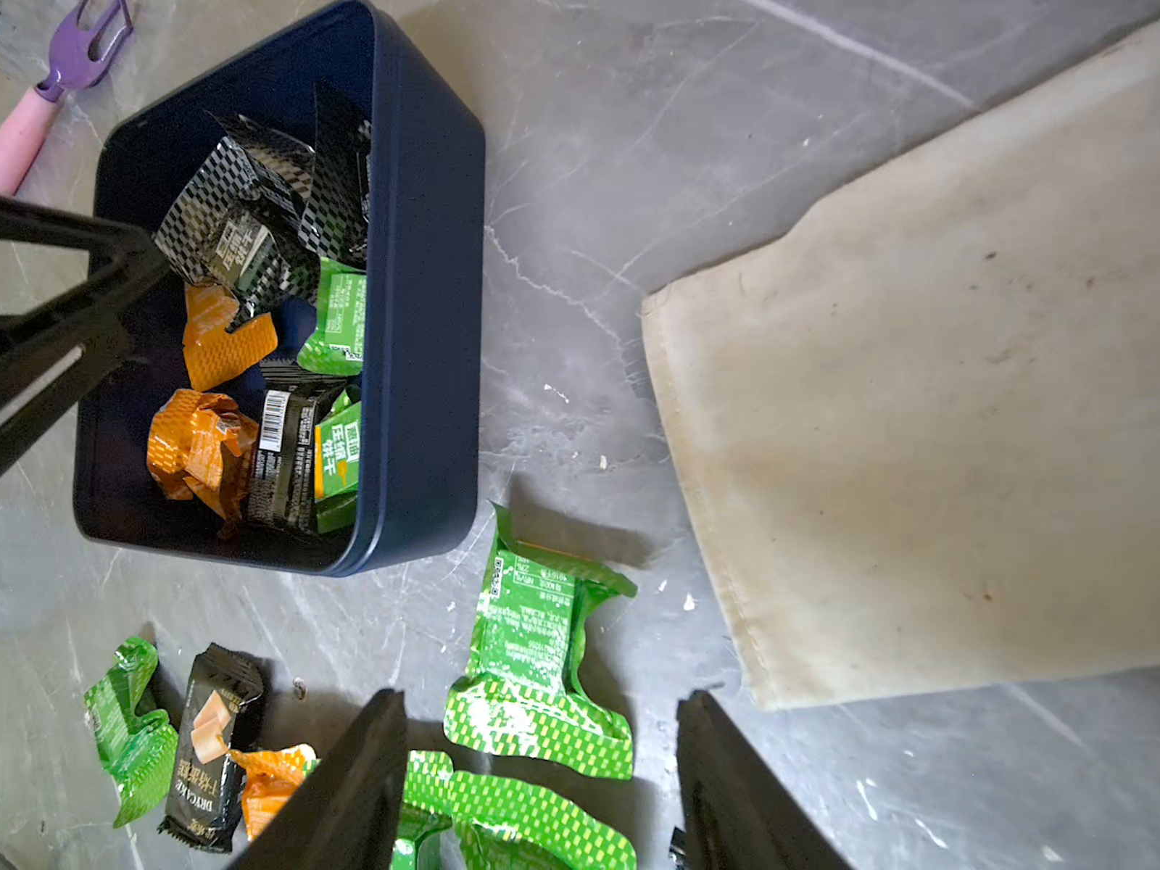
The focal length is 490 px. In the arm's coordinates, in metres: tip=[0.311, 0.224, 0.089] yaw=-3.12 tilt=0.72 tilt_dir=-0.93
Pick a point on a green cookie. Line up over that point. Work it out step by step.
Green cookie: at (538, 655)
Where the gripper would land: (644, 619)
Gap right in the image ~ -0.032 m
Gap up in the image ~ -0.011 m
Image right, in the arm's axes = (cos(yaw), sin(yaw)) = (cos(-3.12), sin(-3.12)) = (-1.000, -0.022)
Image up, in the arm's axes = (-sin(yaw), cos(yaw)) = (0.022, -1.000)
Move = gap right * image right + gap up * image up = -0.032 * (-1.000, -0.022) + (-0.011) * (0.022, -1.000) = (0.032, 0.012) m
Goal = tip + move = (0.311, 0.224) + (0.032, 0.012) = (0.343, 0.236) m
Distance to move = sqrt(0.032**2 + 0.012**2) = 0.034 m
Lined up to begin with (within 0.02 m)? 0.034 >= 0.02, so no
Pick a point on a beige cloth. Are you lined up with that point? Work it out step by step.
Beige cloth: at (952, 377)
Where the gripper would land: (644, 619)
Gap right in the image ~ 0.086 m
Gap up in the image ~ 0.070 m
Image right, in the arm's axes = (cos(yaw), sin(yaw)) = (cos(-3.12), sin(-3.12)) = (-1.000, -0.022)
Image up, in the arm's axes = (-sin(yaw), cos(yaw)) = (0.022, -1.000)
Move = gap right * image right + gap up * image up = 0.086 * (-1.000, -0.022) + 0.070 * (0.022, -1.000) = (-0.084, -0.072) m
Goal = tip + move = (0.311, 0.224) + (-0.084, -0.072) = (0.227, 0.152) m
Distance to move = sqrt((-0.084)**2 + (-0.072)**2) = 0.111 m
Lined up (within 0.02 m)? 0.111 >= 0.02, so no
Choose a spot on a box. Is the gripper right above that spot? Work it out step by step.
Box: at (424, 301)
Where the gripper would land: (644, 619)
Gap right in the image ~ -0.067 m
Gap up in the image ~ 0.103 m
Image right, in the arm's axes = (cos(yaw), sin(yaw)) = (cos(-3.12), sin(-3.12)) = (-1.000, -0.022)
Image up, in the arm's axes = (-sin(yaw), cos(yaw)) = (0.022, -1.000)
Move = gap right * image right + gap up * image up = -0.067 * (-1.000, -0.022) + 0.103 * (0.022, -1.000) = (0.069, -0.102) m
Goal = tip + move = (0.311, 0.224) + (0.069, -0.102) = (0.380, 0.122) m
Distance to move = sqrt(0.069**2 + (-0.102)**2) = 0.123 m
Lined up (within 0.02 m)? 0.123 >= 0.02, so no
